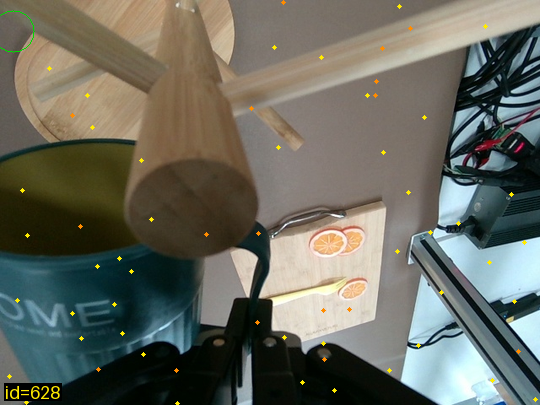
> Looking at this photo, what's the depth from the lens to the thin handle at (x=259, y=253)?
0.119 meters
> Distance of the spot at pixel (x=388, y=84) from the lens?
0.374 meters
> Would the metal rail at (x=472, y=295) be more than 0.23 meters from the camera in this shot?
Yes
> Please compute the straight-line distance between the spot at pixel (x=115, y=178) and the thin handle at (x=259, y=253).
0.079 meters
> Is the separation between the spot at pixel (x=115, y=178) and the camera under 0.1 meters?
No
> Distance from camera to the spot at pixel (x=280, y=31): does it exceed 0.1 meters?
Yes
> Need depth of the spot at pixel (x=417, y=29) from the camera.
0.073 meters
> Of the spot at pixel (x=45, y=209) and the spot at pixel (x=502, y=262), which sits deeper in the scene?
The spot at pixel (x=502, y=262)
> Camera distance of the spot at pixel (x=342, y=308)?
0.635 meters
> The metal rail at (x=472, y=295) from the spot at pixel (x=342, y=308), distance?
0.233 meters
